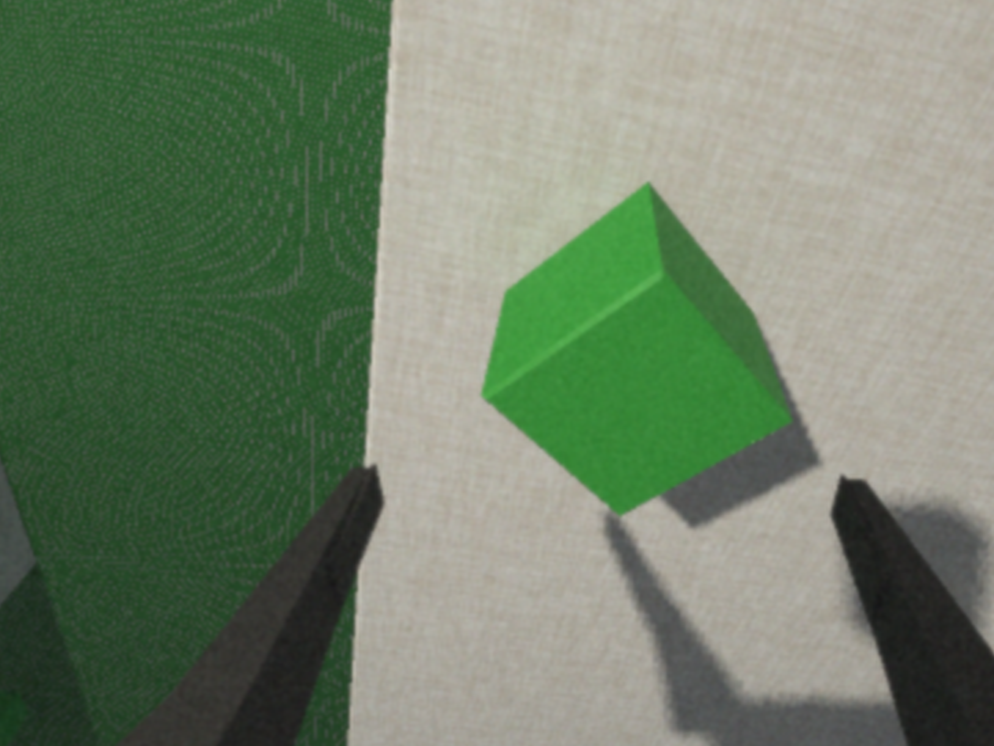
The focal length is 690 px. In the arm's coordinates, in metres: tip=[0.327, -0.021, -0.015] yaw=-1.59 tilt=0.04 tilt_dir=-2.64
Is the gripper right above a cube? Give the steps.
Cube: pixel (631, 359)
Going straight down, the gripper lands at: (605, 386)
Error right in the image: about 0.005 m
Error up in the image: about 0.007 m
Image right, in the arm's axes = (cos(yaw), sin(yaw)) = (cos(-1.59), sin(-1.59)) = (-0.019, -1.000)
Image up, in the arm's axes = (-sin(yaw), cos(yaw)) = (1.000, -0.019)
Move = error right * image right + error up * image up = 0.005 * (-0.019, -1.000) + 0.007 * (1.000, -0.019) = (0.007, -0.005) m
Goal = tip + move = (0.327, -0.021) + (0.007, -0.005) = (0.334, -0.026) m
Distance to move = sqrt(0.007^2 + (-0.005)^2) = 0.009 m
Lined up (within 0.02 m)? 0.009 < 0.02, so yes
